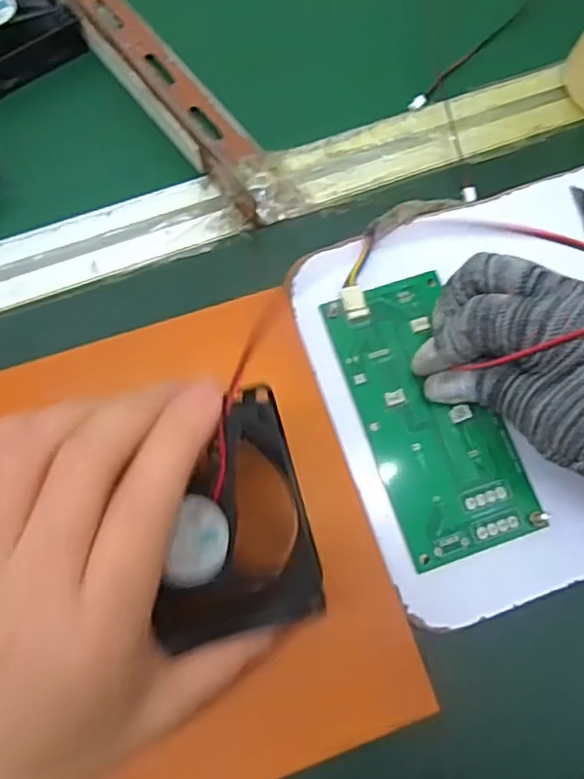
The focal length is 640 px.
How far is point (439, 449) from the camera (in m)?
0.303
